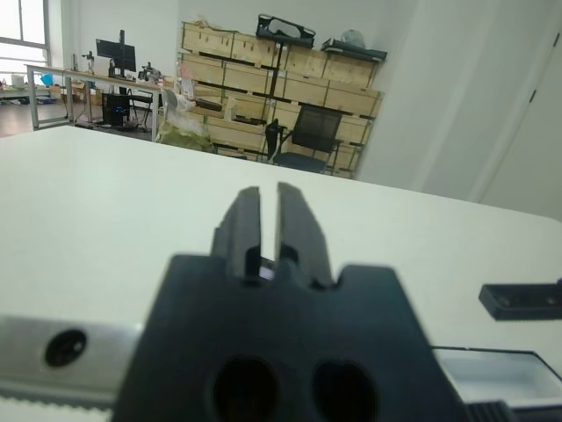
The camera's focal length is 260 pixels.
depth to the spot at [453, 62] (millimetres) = 2171
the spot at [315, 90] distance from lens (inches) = 102
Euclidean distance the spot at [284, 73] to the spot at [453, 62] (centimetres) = 147
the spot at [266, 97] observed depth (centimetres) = 267
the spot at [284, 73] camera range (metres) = 2.57
